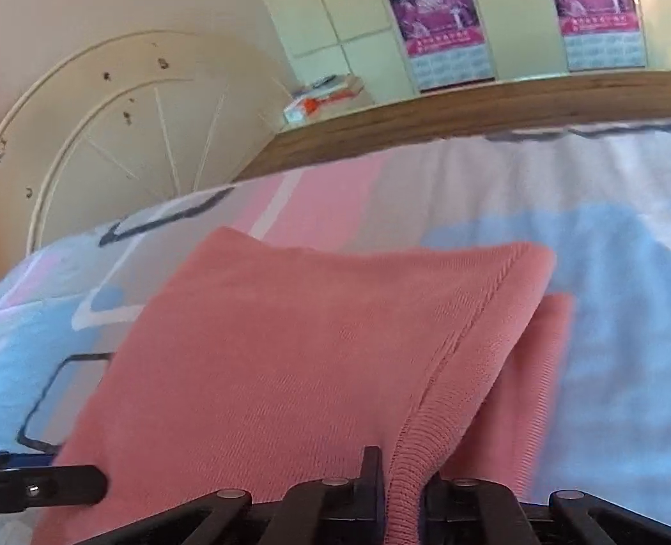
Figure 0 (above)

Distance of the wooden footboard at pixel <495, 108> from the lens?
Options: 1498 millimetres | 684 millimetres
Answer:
1498 millimetres
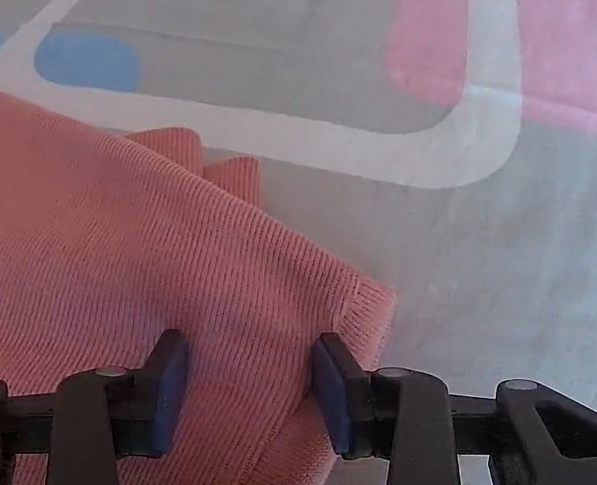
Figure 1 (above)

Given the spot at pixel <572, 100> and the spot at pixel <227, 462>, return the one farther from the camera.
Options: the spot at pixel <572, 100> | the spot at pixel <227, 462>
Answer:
the spot at pixel <572, 100>
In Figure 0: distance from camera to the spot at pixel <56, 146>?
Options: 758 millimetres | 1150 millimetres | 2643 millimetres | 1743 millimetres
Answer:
1150 millimetres
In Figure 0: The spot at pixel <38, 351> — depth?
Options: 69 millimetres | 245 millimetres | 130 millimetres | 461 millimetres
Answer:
461 millimetres
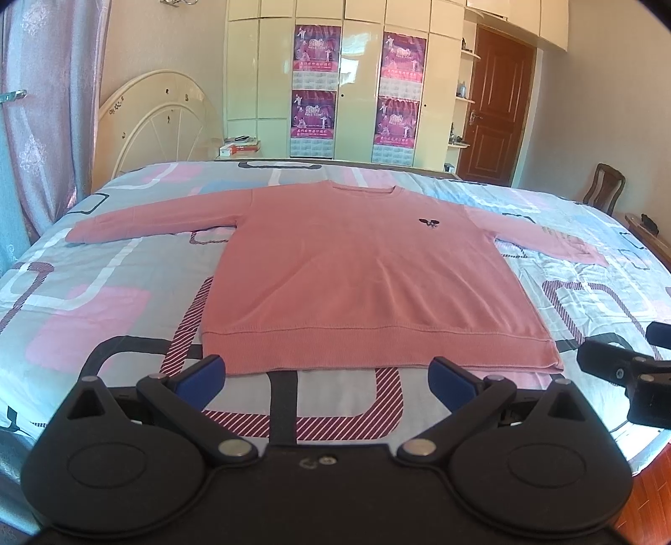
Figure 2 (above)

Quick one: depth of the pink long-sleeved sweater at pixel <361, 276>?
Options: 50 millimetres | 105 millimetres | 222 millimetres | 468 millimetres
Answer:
468 millimetres
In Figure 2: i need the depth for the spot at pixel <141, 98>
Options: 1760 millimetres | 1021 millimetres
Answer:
1021 millimetres
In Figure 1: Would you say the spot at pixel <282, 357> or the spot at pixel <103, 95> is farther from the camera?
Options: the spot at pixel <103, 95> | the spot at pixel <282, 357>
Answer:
the spot at pixel <103, 95>
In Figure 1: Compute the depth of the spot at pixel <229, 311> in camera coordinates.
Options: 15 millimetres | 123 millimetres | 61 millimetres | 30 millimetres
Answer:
123 millimetres
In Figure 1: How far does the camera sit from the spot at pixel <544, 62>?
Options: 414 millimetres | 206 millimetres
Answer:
206 millimetres
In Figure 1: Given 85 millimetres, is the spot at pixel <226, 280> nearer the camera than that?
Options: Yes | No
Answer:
No
